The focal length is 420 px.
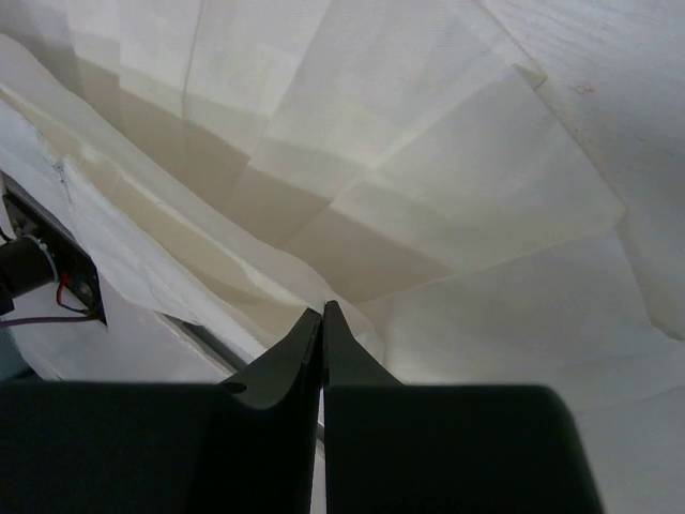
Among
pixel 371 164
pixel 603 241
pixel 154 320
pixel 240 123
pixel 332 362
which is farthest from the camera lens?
pixel 154 320

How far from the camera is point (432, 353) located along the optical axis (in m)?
0.240

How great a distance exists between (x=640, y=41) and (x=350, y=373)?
0.459 feet

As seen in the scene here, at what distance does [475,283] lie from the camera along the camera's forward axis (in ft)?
0.670

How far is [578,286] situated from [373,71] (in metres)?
0.129

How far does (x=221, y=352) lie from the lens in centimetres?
39.7

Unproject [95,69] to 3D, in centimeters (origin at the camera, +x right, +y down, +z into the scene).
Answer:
(-18.2, -14.3, 30.6)

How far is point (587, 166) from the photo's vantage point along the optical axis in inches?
6.13

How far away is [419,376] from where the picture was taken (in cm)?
25.4

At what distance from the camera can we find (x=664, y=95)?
13.5 cm

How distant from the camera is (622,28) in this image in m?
0.133

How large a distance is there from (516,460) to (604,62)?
156 mm

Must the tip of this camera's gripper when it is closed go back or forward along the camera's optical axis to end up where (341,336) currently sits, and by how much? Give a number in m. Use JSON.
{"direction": "back", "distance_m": 0.041}

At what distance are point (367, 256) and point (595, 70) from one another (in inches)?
5.23

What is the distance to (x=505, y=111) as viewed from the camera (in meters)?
0.163

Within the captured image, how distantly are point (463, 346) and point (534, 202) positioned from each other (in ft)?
0.290

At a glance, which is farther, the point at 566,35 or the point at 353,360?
the point at 566,35

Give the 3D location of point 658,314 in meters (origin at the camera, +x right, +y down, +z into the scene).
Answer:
(0.126, 0.020, 0.165)

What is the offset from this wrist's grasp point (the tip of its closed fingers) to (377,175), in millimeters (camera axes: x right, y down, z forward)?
(23, -60, 59)

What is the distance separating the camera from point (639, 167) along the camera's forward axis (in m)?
0.147

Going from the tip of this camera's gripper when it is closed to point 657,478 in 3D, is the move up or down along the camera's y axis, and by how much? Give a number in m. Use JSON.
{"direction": "down", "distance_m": 0.086}

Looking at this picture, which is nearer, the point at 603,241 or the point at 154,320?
the point at 603,241

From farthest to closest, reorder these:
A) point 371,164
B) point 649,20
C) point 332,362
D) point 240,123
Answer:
1. point 240,123
2. point 371,164
3. point 649,20
4. point 332,362

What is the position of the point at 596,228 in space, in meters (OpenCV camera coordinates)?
(0.100, -0.014, 0.164)

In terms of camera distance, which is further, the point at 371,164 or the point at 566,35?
the point at 371,164

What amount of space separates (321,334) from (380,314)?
0.134m

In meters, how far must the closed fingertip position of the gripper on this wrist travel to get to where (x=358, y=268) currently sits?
0.093
